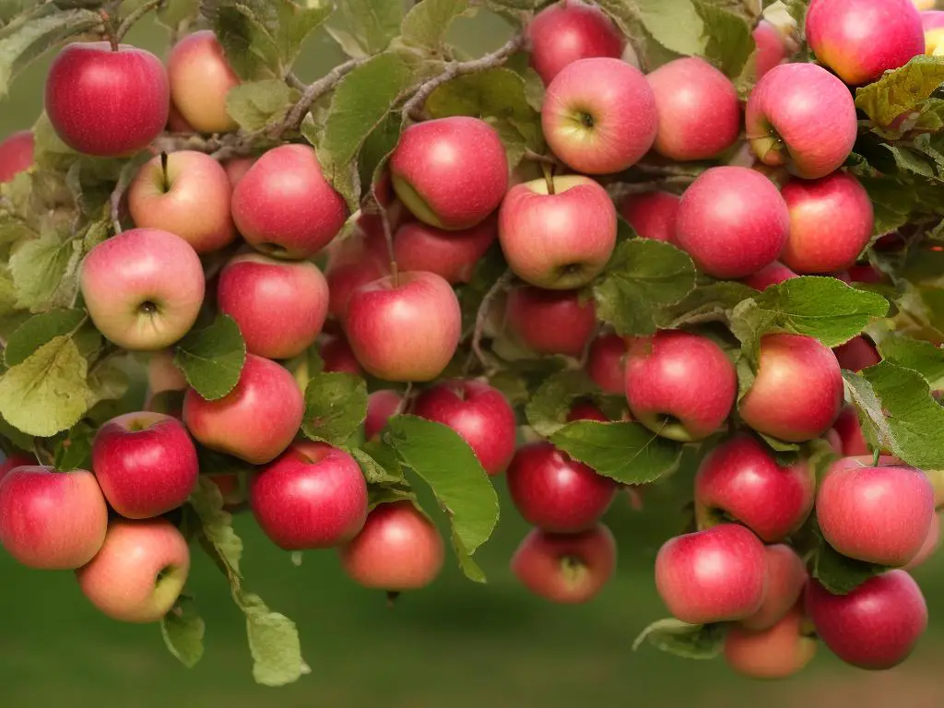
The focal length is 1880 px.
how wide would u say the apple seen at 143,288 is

7.3 cm

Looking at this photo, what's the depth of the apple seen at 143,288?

107.2 cm

